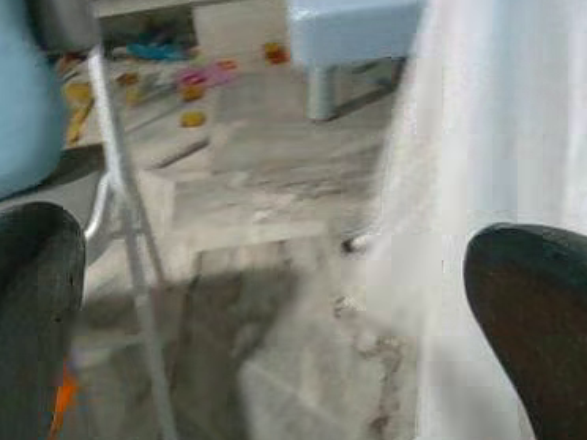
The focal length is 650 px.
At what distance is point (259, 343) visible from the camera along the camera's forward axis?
117.8 cm

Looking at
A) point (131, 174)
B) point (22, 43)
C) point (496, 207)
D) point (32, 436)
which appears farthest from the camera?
point (131, 174)

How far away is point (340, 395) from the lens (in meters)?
1.07

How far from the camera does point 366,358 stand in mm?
1129

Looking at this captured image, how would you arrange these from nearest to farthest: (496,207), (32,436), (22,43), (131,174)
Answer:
(32,436)
(496,207)
(22,43)
(131,174)

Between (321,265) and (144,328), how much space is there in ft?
1.54

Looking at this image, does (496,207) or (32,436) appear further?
(496,207)

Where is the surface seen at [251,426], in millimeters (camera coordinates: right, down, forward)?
(-68, 332, 1030)

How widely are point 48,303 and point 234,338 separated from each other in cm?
113.3

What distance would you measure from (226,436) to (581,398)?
3.296 ft

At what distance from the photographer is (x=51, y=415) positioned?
8.6 centimetres

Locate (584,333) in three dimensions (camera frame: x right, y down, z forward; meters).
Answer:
(0.034, 0.013, 0.077)

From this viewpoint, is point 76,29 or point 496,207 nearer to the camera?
point 496,207

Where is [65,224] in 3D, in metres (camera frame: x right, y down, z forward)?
(-0.034, 0.001, 0.092)

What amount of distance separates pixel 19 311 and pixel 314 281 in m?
1.24

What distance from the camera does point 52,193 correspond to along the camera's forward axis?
915 mm

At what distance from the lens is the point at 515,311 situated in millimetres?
93

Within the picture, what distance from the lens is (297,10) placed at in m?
0.50

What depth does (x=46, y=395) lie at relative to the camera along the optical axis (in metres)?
0.08

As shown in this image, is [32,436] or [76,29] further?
[76,29]

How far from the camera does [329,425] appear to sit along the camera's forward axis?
1.02 metres

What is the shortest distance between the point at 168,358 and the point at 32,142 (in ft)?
1.55
